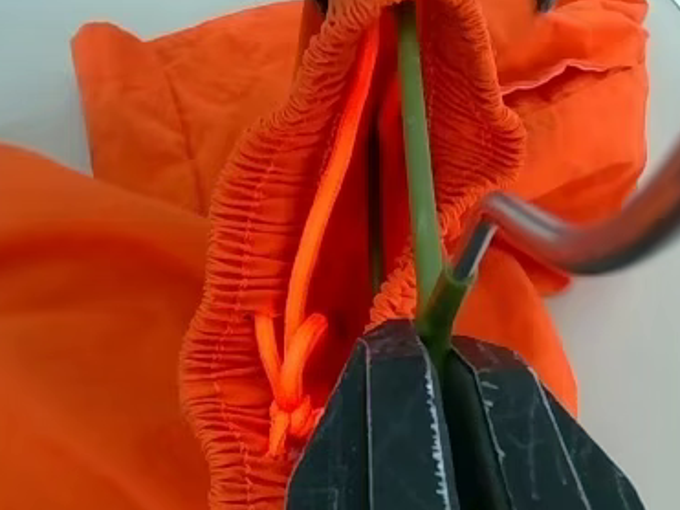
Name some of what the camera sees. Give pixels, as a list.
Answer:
- thin wire hanger (420, 177)

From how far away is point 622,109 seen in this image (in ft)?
0.759

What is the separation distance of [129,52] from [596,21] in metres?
0.180

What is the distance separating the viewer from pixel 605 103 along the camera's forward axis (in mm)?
231

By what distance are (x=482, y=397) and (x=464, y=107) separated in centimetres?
7.1

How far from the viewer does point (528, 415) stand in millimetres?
69

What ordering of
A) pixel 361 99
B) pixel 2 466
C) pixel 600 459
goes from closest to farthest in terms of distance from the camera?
pixel 600 459, pixel 361 99, pixel 2 466

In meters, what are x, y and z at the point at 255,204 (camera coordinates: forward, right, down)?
(0.124, -0.014, -0.008)

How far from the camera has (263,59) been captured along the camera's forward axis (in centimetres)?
29.8

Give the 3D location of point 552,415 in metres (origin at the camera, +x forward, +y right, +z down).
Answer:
(0.069, 0.021, 0.016)

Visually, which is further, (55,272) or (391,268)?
(55,272)

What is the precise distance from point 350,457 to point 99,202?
17.2 centimetres

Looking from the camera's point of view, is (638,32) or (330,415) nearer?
(330,415)

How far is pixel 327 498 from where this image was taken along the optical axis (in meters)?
0.062

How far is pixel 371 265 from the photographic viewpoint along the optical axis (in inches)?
5.22

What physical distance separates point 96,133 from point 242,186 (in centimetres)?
17.5

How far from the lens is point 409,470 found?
61mm

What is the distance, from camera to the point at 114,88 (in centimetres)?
28.8
